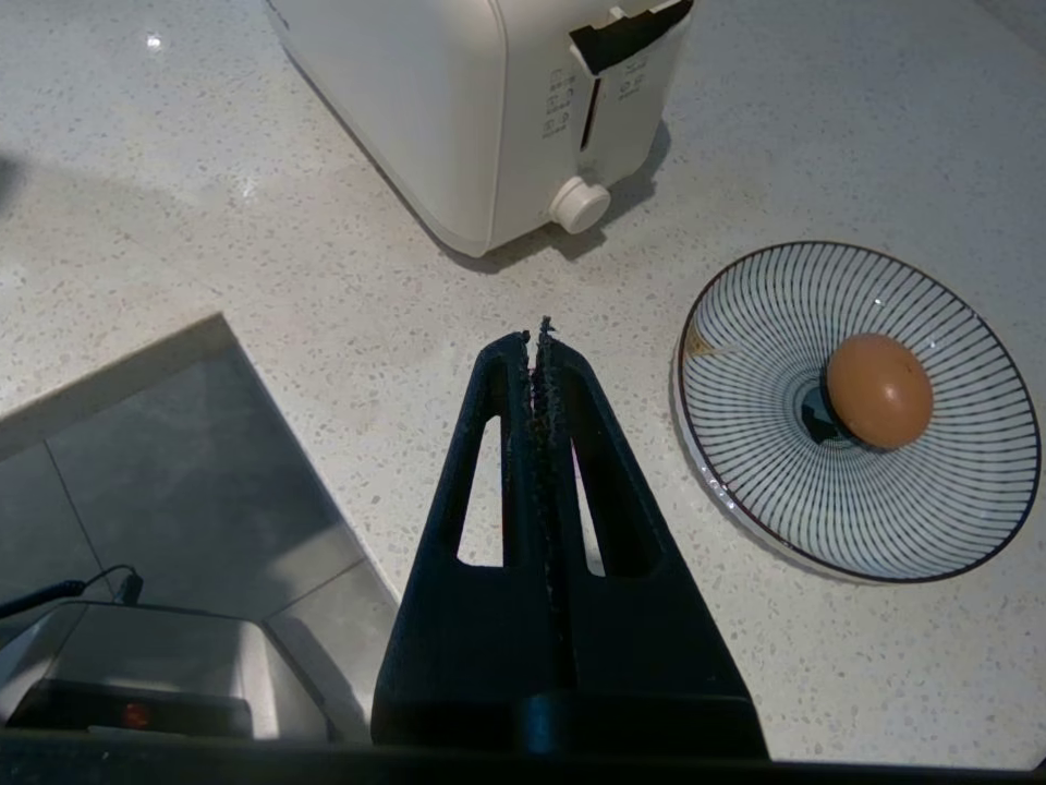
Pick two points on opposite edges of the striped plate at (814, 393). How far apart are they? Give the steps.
Actual size ≈ 17.7 cm
Opposite edges: (684, 328), (1032, 502)
Apparent size = √((1032 - 684)² + (502 - 328)²) = 389 px
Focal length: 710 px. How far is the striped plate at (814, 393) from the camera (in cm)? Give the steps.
Distance = focal length × actual size / apparent size = 710 × 17.7 / 389 = 32.3 cm
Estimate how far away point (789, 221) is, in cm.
40.5
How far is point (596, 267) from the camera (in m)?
0.389
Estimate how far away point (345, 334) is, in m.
0.366
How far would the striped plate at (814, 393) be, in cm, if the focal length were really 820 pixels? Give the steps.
Distance = focal length × actual size / apparent size = 820 × 17.7 / 389 = 37.3 cm
